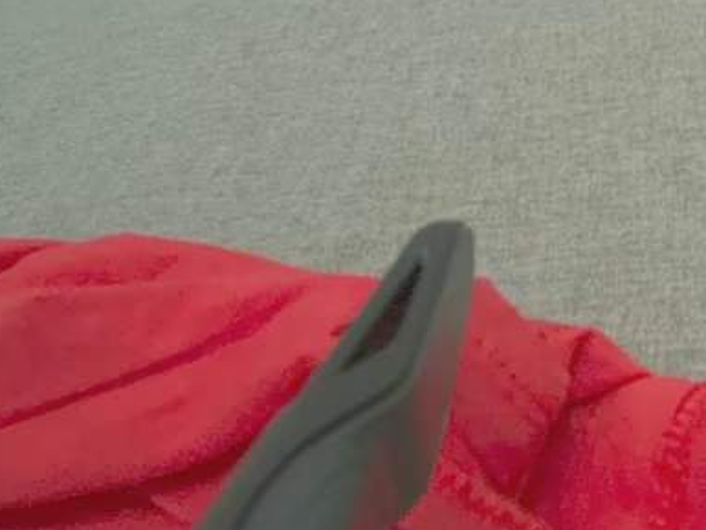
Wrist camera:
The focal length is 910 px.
Depth reading at the point at (457, 285)?
approximately 100 mm
Depth reading at the point at (85, 189)?
approximately 280 mm
Depth reading at the point at (657, 13)?
approximately 229 mm
Depth reading at the point at (15, 395)?
approximately 193 mm
Depth reading at the point at (620, 158)?
approximately 198 mm
Depth reading at the point at (184, 187)?
approximately 260 mm
